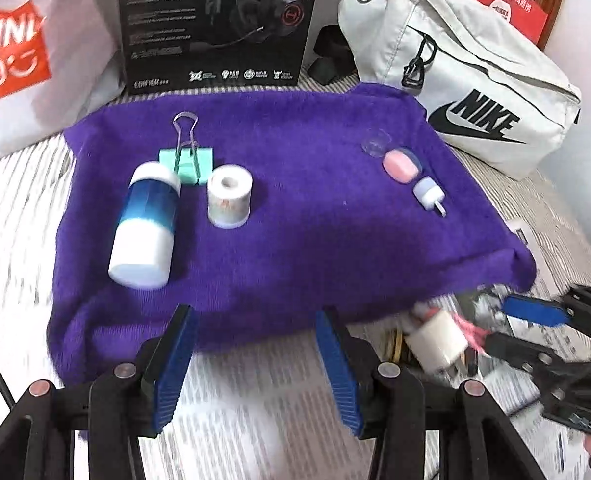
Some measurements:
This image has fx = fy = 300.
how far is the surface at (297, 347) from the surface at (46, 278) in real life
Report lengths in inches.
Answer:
7.0 inches
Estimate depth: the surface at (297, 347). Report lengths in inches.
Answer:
6.8 inches
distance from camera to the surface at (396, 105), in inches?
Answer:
11.8 inches
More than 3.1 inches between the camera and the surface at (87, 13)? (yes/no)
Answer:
yes
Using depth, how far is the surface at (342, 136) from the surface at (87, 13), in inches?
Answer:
10.9 inches
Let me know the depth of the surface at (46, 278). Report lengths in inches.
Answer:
6.1 inches
